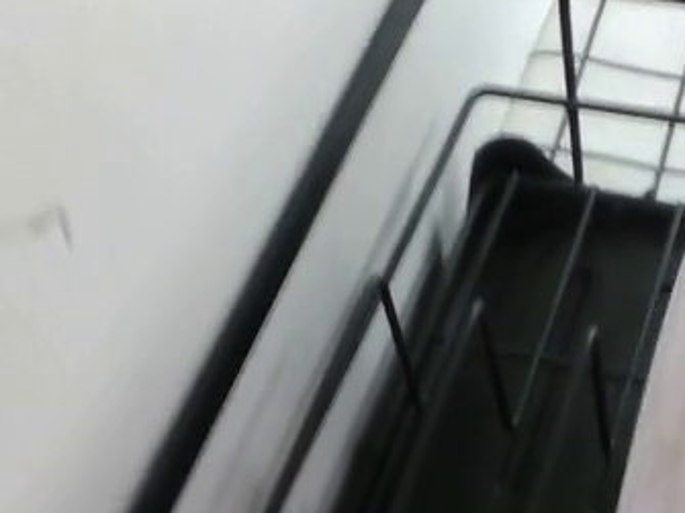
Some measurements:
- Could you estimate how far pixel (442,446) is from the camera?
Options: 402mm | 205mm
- 402mm
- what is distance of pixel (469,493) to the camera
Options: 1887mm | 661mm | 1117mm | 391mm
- 391mm
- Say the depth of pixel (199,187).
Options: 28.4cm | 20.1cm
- 28.4cm
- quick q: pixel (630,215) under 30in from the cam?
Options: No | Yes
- Yes
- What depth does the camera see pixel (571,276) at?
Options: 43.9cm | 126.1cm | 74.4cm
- 43.9cm
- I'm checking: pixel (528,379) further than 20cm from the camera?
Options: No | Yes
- Yes
